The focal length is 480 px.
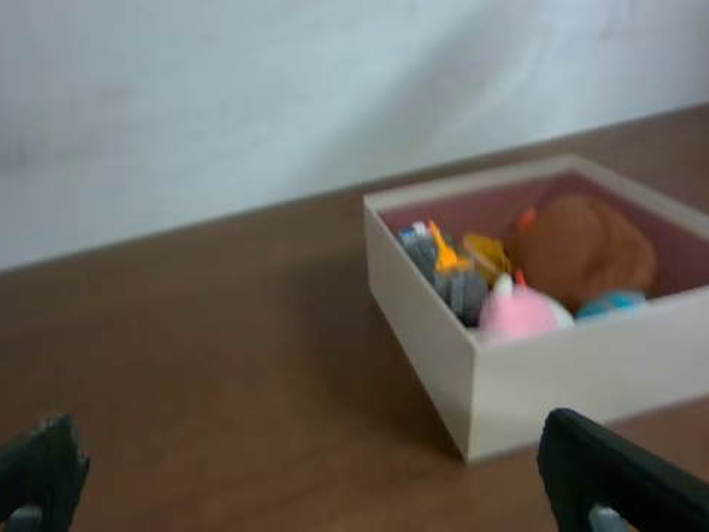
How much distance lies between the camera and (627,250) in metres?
0.344

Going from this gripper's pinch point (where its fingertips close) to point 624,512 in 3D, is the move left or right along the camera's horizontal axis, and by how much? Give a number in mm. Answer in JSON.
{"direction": "right", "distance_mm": 49}

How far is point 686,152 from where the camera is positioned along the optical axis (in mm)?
647

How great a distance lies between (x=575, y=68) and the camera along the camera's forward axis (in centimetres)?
69.4

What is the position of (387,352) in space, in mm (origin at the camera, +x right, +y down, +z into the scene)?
(25, 67, 378)

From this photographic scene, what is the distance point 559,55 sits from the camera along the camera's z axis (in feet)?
2.217

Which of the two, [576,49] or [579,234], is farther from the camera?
[576,49]

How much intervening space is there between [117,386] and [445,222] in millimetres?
304

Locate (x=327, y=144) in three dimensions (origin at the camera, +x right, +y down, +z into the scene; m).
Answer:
(-0.036, -0.157, 0.617)

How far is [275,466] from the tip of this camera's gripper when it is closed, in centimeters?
22.5

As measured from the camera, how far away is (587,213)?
357mm

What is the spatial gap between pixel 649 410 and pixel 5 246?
2.124 ft

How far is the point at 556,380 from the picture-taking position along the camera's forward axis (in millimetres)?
276

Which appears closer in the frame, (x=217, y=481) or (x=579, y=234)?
(x=217, y=481)

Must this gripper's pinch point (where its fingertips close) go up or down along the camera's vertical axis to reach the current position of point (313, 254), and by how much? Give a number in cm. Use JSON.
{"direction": "up", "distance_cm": 4.6}

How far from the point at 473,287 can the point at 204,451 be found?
0.697 ft

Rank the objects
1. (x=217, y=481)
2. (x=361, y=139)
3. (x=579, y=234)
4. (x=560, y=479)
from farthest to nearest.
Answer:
(x=361, y=139) → (x=579, y=234) → (x=217, y=481) → (x=560, y=479)

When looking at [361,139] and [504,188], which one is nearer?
[504,188]

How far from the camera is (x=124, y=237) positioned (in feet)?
1.901

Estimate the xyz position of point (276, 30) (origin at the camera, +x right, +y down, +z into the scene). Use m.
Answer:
(-0.088, -0.265, 0.533)

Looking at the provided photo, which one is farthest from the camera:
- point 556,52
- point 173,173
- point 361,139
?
point 556,52

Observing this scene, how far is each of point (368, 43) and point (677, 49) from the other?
0.488 metres

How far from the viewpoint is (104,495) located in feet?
0.936

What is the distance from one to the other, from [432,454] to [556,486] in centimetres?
21.7

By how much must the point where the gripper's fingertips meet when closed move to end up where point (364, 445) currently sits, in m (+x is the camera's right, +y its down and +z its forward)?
(0.014, 0.080, 0.211)

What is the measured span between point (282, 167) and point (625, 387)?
1.472 feet

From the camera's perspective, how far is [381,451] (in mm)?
302
